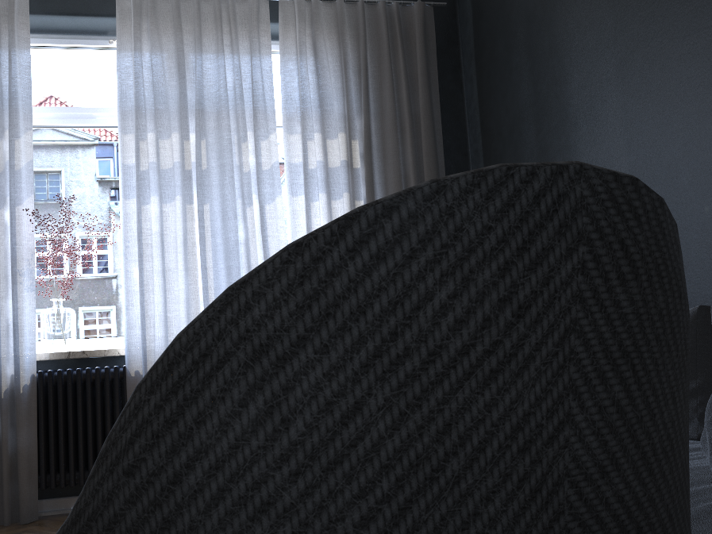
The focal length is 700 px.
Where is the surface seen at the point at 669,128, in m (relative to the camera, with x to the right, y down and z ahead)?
(1.13, -0.50, 2.56)

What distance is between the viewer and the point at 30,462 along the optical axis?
3451 millimetres

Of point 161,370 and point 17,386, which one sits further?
point 17,386

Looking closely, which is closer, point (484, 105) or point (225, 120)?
point (225, 120)

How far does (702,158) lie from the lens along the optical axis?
2.41m

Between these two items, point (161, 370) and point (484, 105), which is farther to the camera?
point (484, 105)

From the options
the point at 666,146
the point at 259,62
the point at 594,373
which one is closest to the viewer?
the point at 594,373

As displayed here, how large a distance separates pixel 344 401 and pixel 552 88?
3286 millimetres

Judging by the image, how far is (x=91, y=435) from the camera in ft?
11.7

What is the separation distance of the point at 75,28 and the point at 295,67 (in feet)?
4.33

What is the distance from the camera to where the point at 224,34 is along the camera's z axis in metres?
3.97

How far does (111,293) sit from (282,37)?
1766 mm

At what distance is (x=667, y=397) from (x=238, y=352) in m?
0.28

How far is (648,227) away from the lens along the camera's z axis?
42cm

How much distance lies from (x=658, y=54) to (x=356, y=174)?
70.0 inches

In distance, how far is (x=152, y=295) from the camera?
12.0 feet

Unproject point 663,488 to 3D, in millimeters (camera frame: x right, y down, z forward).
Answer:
(198, 143, 452)

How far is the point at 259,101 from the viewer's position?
3.92 metres

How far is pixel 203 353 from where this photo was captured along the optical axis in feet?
1.19

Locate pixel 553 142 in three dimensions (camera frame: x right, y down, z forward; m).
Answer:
(0.94, -0.59, 3.38)

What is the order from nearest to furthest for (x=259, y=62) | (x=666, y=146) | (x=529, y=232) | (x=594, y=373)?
(x=529, y=232) < (x=594, y=373) < (x=666, y=146) < (x=259, y=62)

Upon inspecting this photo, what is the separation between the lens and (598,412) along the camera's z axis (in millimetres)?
401

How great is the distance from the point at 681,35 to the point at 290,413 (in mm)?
2588
